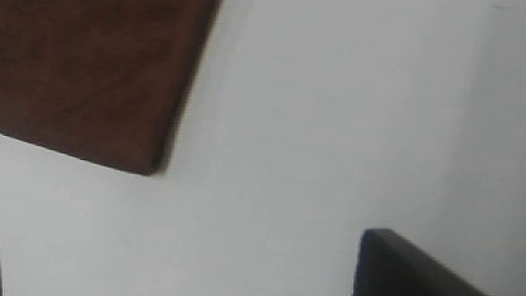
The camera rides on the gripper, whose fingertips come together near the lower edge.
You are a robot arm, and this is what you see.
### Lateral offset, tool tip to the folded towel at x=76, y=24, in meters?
0.048 m left

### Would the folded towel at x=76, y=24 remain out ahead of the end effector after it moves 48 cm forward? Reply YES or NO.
NO

